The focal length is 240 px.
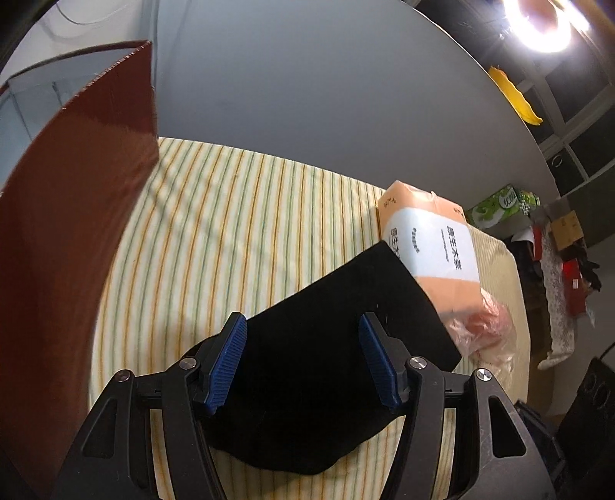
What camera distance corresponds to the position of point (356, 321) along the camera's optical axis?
12.3 centimetres

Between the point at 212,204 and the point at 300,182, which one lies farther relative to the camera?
the point at 300,182

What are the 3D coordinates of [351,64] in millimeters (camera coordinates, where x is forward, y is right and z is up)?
(348, 94, 375)

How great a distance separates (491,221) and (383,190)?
2.534 ft

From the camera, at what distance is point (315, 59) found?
342 millimetres

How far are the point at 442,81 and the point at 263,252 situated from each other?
52.8cm

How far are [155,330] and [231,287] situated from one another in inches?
2.17

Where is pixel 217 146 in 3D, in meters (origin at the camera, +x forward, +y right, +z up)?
(0.172, -0.071, 0.090)

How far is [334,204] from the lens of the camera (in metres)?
0.193

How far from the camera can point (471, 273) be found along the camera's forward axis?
0.541ft

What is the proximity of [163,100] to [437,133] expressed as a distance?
0.681 metres

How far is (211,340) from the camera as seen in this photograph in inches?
3.42

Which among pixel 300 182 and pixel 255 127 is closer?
pixel 300 182

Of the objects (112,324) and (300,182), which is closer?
(112,324)

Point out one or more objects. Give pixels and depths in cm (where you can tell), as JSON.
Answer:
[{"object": "orange-and-white tissue pack", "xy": [430, 250], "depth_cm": 15.5}, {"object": "striped bedspread", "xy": [230, 230], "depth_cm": 15.2}, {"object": "grey headboard", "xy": [308, 96], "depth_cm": 42.8}, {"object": "black cloth", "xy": [326, 346], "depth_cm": 11.6}, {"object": "tall brown box", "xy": [69, 230]}]

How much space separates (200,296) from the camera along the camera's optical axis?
131 mm

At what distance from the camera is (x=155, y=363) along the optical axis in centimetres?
10.6

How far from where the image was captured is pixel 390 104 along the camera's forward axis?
42.7 centimetres
